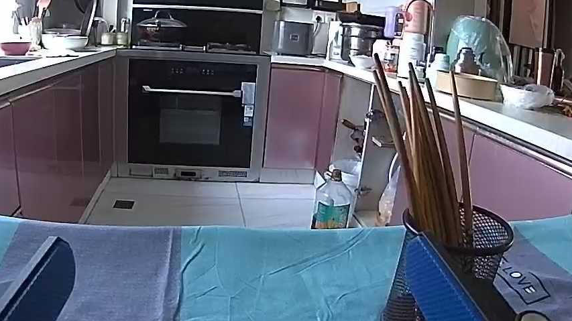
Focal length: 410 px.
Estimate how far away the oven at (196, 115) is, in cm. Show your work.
Real size ≈ 91.1 cm
Endpoints: (117, 112), (264, 118)
Apparent size = √((264 − 117)² + (118 − 112)²) = 147 px
Depth = focal length × real size ÷ apparent size = 410 × 91.1 ÷ 147 = 254.1 cm
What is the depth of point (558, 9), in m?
3.296
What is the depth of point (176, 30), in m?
2.601
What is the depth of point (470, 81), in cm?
117.3
